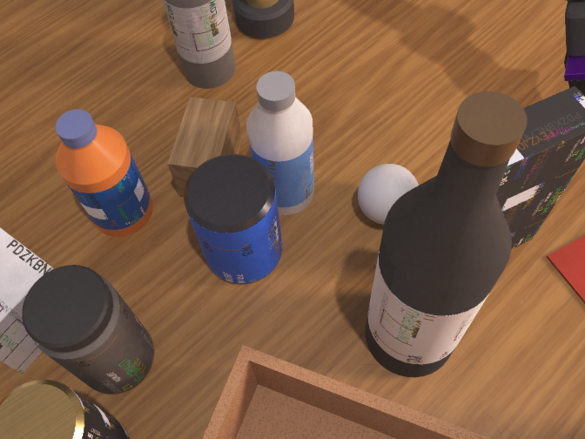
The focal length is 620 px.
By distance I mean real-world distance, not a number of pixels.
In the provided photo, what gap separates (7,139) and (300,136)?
1.166ft

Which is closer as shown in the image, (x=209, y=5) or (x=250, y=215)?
(x=250, y=215)

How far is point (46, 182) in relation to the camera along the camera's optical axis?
0.64 m

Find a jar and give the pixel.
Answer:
(88, 328)

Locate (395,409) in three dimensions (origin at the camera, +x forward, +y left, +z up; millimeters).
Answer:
(439, -73, -134)

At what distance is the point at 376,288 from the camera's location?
436 mm

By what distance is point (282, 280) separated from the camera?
57.1 centimetres

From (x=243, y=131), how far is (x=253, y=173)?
0.556 feet

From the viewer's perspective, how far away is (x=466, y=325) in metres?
0.43

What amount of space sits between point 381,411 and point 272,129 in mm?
231

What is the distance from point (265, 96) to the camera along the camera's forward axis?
47.6 centimetres

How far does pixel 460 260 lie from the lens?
13.58 inches

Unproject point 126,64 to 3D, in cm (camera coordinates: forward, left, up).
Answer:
(71.0, 19.2, 18.0)

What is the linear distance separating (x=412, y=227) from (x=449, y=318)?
0.263ft

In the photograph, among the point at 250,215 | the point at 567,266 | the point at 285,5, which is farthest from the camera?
the point at 285,5

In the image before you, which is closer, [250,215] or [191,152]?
[250,215]

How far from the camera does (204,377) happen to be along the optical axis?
53.0 cm

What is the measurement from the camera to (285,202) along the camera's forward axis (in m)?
0.58

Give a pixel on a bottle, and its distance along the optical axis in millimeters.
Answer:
[102, 174], 514 millimeters

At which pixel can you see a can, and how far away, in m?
(235,217), 0.479 m
